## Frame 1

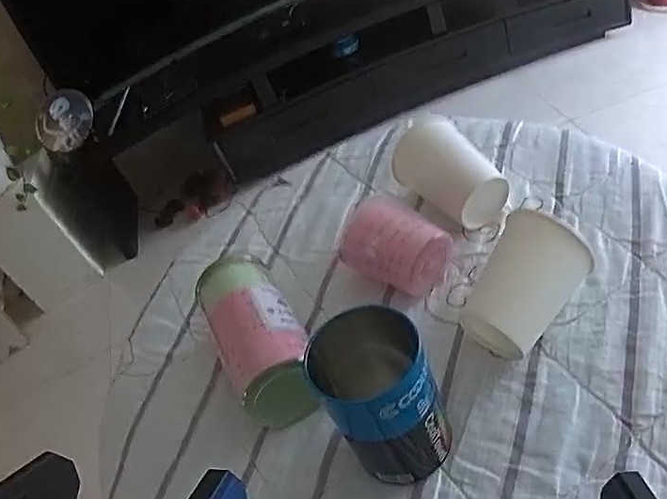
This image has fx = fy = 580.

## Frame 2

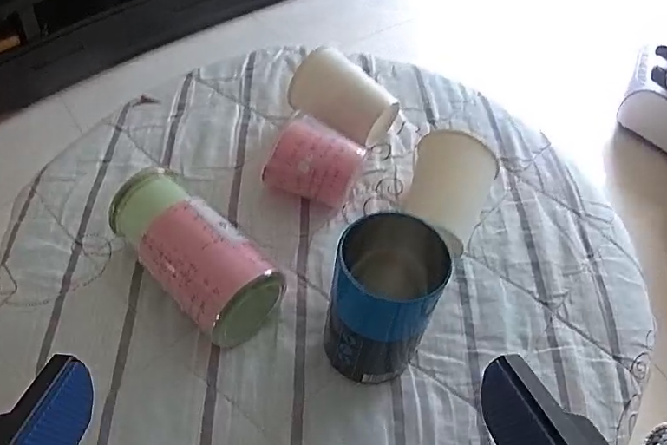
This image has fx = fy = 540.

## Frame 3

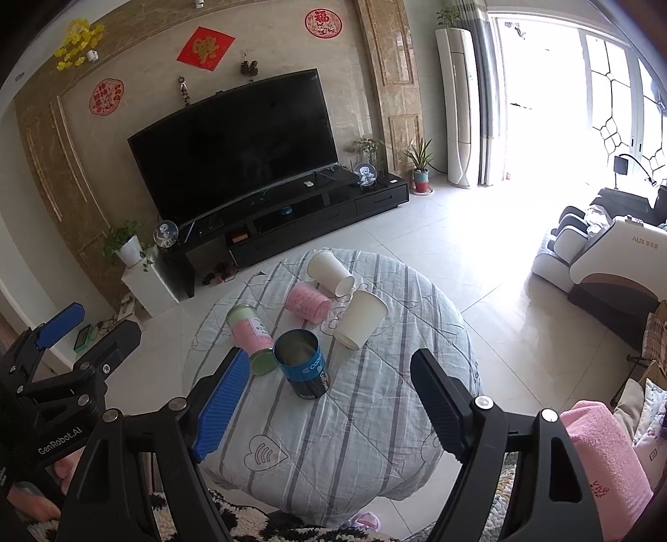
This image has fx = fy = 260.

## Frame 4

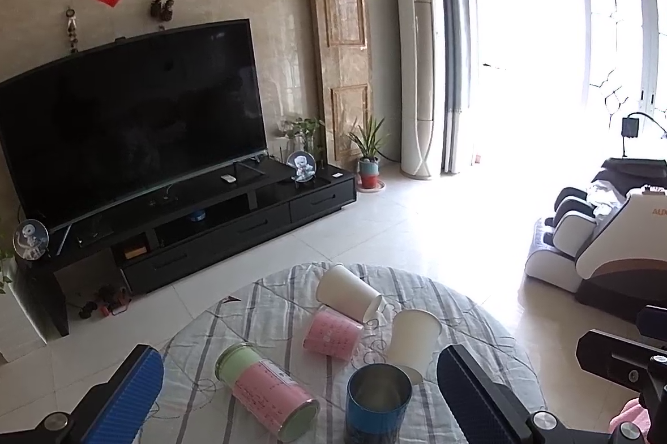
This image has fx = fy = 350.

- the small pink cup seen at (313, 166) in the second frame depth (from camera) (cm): 42.6
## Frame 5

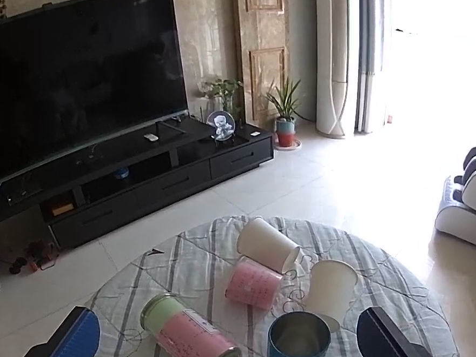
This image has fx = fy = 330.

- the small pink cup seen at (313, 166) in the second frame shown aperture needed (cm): 7.1
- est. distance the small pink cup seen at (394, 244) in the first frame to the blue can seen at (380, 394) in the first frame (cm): 17.1
